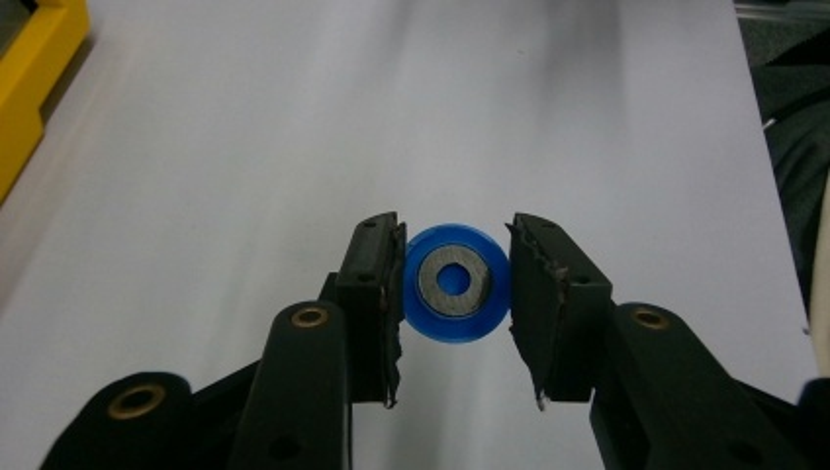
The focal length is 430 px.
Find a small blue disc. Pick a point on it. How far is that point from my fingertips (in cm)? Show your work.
Where the fingertips would meet: pixel (451, 263), depth: about 11.4 cm
Small blue disc: pixel (451, 328), depth: about 8.8 cm
Forward = object depth - fingertip depth = 8.8 - 11.4 = -2.6 cm
Right of the fingertips: about -0.2 cm
Down from the fingertips: about 1.2 cm
Straight-line distance = sqrt(forward^2 + right^2 + down^2) = sqrt((-2.6)^2 + (-0.2)^2 + 1.2^2) = 2.9 cm
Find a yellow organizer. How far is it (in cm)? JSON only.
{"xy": [36, 57], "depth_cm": 20.9}
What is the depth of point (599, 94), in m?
0.209
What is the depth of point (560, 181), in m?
0.190
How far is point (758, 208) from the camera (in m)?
0.181
